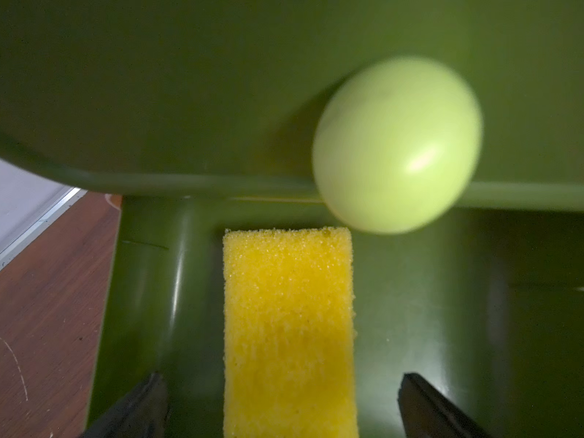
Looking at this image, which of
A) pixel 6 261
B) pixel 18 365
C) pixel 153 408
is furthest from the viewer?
pixel 6 261

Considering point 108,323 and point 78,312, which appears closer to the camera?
point 108,323

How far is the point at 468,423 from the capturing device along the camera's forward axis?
0.07 metres

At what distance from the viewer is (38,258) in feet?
0.81

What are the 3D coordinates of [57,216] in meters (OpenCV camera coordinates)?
(-0.263, -0.003, 0.262)

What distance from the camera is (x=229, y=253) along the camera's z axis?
121 millimetres

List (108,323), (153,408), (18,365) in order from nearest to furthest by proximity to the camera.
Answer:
(153,408), (108,323), (18,365)

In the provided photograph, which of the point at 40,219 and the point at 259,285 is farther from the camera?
the point at 40,219

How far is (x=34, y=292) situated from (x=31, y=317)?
23 mm

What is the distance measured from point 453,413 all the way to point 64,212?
36.3 cm

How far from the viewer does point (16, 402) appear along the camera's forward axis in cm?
20.3

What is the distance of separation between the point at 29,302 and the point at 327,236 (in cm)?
31.5

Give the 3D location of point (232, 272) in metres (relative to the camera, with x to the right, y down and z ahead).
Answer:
(-0.030, 0.025, 0.118)

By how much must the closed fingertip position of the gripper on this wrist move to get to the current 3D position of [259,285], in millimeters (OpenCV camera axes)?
(-12, -27, 25)

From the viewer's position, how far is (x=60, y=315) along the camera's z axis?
0.23 metres

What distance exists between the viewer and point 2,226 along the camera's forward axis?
24.0 cm

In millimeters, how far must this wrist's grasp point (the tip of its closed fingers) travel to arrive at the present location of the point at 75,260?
272

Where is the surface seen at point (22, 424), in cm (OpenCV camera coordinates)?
(-24.6, 17.4, 19.8)

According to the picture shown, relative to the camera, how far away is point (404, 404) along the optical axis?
0.279 ft

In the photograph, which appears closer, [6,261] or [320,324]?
[320,324]

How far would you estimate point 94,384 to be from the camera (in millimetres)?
96

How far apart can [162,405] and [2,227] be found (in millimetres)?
307

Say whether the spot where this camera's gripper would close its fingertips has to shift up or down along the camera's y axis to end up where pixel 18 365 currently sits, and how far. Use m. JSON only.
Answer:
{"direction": "down", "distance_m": 0.074}

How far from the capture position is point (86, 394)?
0.667ft

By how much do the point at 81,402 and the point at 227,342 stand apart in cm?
21.1

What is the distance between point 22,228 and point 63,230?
4.5 cm
